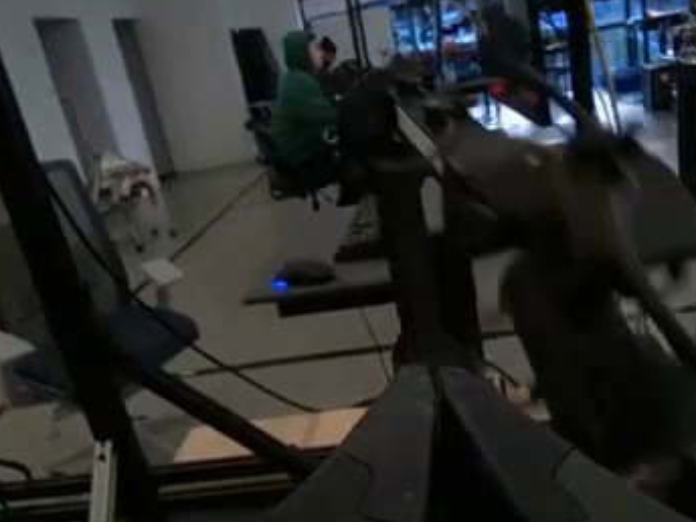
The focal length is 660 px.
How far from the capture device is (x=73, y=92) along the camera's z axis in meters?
5.519

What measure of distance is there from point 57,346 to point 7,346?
4.462 ft

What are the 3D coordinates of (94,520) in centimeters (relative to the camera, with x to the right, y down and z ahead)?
(-27.3, 28.0, 70.8)

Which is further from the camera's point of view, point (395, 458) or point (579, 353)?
point (579, 353)

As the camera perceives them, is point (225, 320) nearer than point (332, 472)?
No

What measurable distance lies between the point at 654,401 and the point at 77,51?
595.7cm

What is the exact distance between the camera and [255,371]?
9.966 ft

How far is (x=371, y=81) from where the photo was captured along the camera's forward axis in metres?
0.563

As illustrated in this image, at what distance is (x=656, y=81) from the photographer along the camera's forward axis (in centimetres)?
451.7

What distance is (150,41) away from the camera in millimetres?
5715

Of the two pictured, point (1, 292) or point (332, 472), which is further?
point (1, 292)

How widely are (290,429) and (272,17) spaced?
5161 millimetres

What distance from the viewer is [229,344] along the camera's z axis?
11.023 feet

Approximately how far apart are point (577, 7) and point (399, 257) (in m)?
0.939

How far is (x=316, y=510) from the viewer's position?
2.35 inches

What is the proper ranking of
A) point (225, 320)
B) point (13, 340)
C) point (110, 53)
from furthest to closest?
1. point (110, 53)
2. point (225, 320)
3. point (13, 340)

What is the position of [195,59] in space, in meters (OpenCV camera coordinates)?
(-1.301, -1.722, 5.740)

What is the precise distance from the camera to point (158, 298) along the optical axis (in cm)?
242.0

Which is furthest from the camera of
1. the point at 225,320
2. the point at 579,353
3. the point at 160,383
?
the point at 225,320

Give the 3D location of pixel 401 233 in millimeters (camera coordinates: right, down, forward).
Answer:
(53, -26, 644)

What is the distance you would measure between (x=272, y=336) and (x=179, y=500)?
2607mm

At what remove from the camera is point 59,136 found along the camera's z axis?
5472mm

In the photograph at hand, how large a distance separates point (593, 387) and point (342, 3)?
16.989 ft
